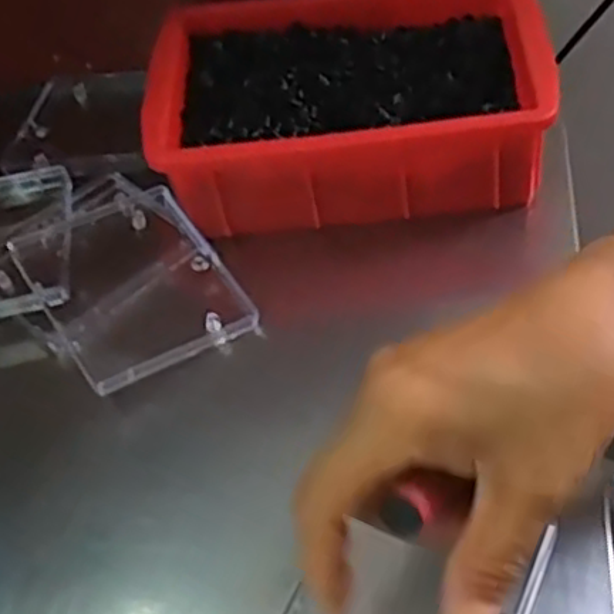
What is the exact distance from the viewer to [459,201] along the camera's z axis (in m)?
0.450

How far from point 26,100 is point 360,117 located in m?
0.240

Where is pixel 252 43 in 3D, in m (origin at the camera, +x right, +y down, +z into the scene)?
(-0.028, -0.143, 0.492)

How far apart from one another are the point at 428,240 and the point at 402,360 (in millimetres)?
214

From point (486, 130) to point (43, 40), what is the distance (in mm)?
291

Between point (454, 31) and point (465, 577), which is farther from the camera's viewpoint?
point (454, 31)

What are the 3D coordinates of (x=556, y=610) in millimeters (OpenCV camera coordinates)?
(94, 115, 306)

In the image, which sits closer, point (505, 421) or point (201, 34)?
point (505, 421)

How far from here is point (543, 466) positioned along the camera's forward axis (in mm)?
235

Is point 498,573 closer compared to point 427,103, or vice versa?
point 498,573

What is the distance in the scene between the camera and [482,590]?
0.794ft

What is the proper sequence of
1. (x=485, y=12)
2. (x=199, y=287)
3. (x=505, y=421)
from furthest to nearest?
(x=485, y=12)
(x=199, y=287)
(x=505, y=421)

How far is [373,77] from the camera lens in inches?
18.89

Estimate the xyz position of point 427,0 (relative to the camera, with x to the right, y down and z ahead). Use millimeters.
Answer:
(69, -170, 496)

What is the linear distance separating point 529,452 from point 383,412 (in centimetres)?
4.3

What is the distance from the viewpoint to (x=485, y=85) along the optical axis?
0.465 meters

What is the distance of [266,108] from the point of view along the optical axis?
465 mm

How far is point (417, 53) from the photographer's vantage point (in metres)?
0.491

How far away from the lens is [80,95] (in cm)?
56.9

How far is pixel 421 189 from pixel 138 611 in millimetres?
245

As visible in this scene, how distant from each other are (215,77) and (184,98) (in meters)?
0.026

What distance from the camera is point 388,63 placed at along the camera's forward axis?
0.486 meters

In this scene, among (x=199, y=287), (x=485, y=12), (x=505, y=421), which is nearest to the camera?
(x=505, y=421)
